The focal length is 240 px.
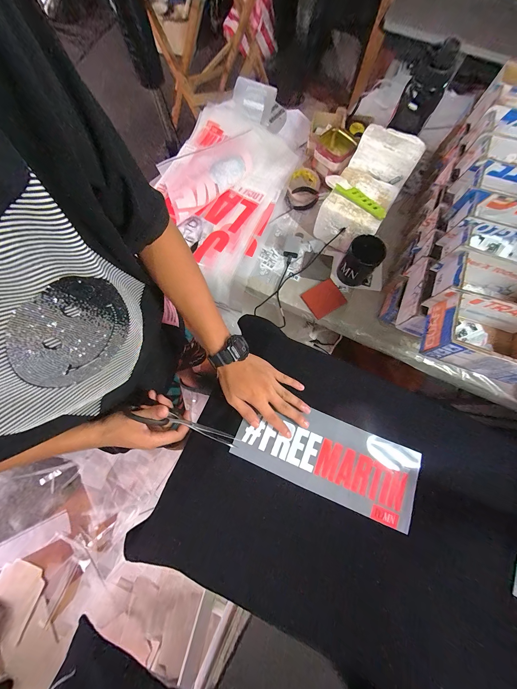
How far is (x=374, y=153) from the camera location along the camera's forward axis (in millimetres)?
579

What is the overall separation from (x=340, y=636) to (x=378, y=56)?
2.225 meters

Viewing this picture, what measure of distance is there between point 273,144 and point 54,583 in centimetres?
191.7

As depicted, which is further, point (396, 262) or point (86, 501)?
point (86, 501)

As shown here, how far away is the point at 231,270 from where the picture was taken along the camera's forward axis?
632 millimetres

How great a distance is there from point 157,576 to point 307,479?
1.081 m

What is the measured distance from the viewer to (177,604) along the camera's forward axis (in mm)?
1041

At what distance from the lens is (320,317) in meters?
0.611

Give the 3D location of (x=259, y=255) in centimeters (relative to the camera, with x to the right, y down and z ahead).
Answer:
(0.3, -23.8, 64.8)

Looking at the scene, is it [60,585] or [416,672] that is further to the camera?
[60,585]

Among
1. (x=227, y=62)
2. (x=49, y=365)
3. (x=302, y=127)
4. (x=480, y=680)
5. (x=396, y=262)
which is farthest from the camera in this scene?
(x=227, y=62)

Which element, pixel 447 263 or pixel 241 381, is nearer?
pixel 241 381

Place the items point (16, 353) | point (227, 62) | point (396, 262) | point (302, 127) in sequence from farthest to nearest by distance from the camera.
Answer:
point (227, 62)
point (302, 127)
point (396, 262)
point (16, 353)

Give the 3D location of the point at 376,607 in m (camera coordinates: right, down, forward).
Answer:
(0.183, 0.408, 0.376)

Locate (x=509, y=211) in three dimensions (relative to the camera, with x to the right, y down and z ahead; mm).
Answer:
(445, -236, 433)

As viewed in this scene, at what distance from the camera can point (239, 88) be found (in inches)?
29.06

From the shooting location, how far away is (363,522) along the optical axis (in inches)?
17.85

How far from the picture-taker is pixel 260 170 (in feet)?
2.357

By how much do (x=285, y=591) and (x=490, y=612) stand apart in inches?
12.16

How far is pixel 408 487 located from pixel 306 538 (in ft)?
0.667

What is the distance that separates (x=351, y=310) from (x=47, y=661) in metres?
1.789

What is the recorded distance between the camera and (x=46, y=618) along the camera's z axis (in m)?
1.012

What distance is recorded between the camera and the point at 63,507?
1128 mm
